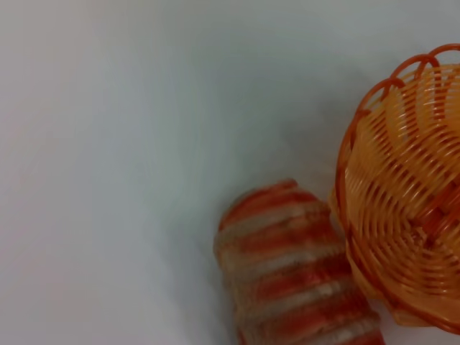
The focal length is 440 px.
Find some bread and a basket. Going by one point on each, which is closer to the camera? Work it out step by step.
Bread: at (287, 265), depth ≈ 18.4 cm
Basket: at (402, 202), depth ≈ 21.8 cm
Depths: 18.4 < 21.8
Closer to the camera: bread
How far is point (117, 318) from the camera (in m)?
0.197
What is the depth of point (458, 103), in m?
0.236
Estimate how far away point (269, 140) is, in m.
0.247
